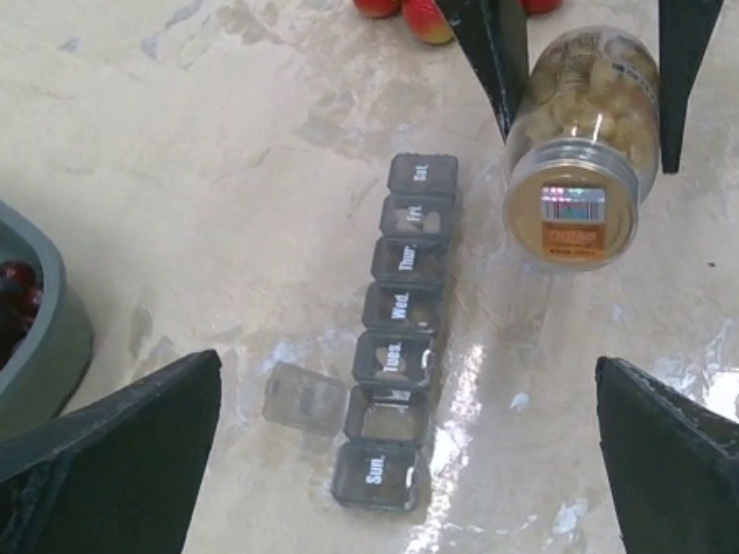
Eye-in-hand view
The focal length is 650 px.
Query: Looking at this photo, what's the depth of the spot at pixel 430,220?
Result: 35.4 cm
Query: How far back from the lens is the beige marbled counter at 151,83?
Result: 49.2 cm
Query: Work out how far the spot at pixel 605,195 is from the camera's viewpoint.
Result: 17.3 cm
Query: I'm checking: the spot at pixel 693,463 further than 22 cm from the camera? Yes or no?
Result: no
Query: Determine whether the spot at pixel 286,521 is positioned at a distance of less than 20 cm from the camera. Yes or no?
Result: no
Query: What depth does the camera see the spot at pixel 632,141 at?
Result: 18.5 cm
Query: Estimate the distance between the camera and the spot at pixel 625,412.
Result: 12.3 cm
